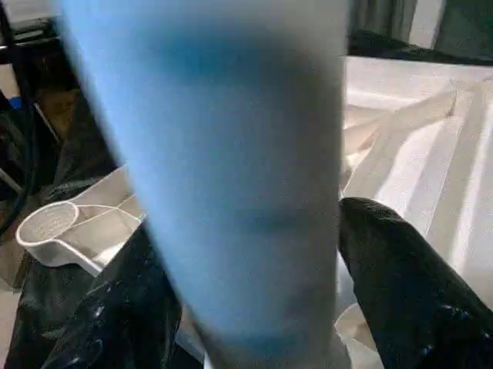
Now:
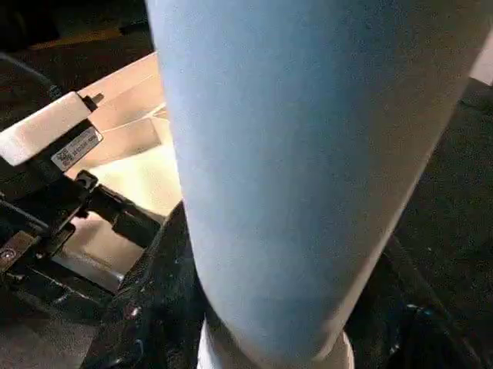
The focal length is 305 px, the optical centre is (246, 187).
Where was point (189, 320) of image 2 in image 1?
on the gripper
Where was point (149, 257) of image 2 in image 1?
on the gripper
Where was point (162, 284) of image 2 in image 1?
on the gripper
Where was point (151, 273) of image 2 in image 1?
on the gripper
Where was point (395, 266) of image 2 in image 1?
on the gripper
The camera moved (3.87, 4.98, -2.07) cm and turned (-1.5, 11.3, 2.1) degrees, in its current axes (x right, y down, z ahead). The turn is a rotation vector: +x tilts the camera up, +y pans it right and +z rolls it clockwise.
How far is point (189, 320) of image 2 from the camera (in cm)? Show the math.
In image 1: it moves with the camera, so can't triangulate
Depth by eye ≈ 6.8 cm
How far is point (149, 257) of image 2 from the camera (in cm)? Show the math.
In image 1: it moves with the camera, so can't triangulate
Depth by eye ≈ 7.0 cm
